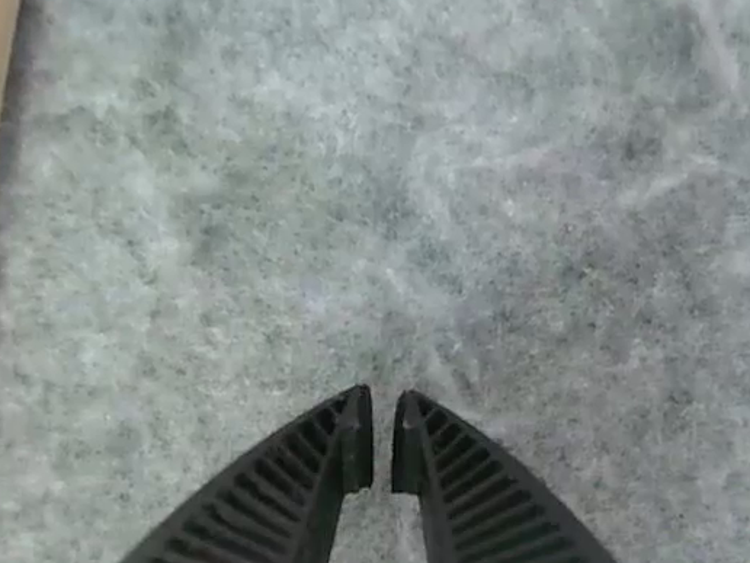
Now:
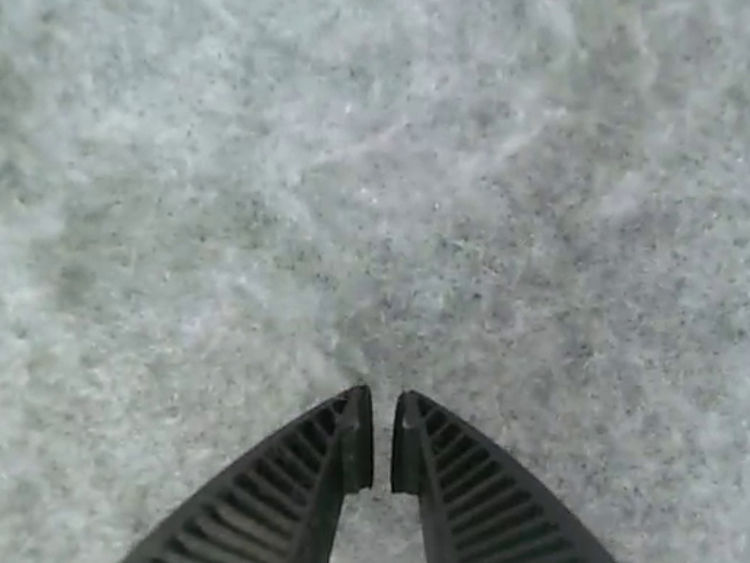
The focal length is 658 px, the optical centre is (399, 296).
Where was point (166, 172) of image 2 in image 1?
[316, 146]
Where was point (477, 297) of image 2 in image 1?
[592, 326]
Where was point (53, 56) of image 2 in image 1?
[225, 8]
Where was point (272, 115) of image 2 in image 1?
[430, 110]
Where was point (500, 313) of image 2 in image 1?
[612, 347]
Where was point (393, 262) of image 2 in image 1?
[518, 277]
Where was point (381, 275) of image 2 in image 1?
[505, 288]
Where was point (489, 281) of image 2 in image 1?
[606, 313]
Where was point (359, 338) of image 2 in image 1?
[474, 346]
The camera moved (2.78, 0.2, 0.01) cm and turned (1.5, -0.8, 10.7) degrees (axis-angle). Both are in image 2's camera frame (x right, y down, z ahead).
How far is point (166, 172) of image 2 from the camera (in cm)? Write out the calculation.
Same point in image 1: (316, 146)
Lens distortion: small
Corrected for the turn = (316, 146) rotated by (-1.5, 0.8, -10.7) degrees = (301, 181)
Disparity in x = 301 - 166 = 135 px
Pixels from centre = 301 - 399 = -98 px
Depth = (focal length * move right - pixels from centre * move ahead) / disparity = (658 * 2.78 - (-98) * 0.01) / 135 = (1829.24 - (-0.98)) / 135 = 1830.22 / 135 = 13.6 cm
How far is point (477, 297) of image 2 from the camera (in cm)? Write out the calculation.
Same point in image 1: (592, 326)
Lens distortion: small
Corrected for the turn = (592, 326) rotated by (-1.5, 0.8, -10.7) degrees = (606, 306)
Disparity in x = 606 - 477 = 129 px
Pixels from centre = 606 - 399 = 207 px
Depth = (focal length * move right - pixels from centre * move ahead) / disparity = (658 * 2.78 - 207 * 0.01) / 129 = (1829.24 - 2.07) / 129 = 1827.17 / 129 = 14.2 cm
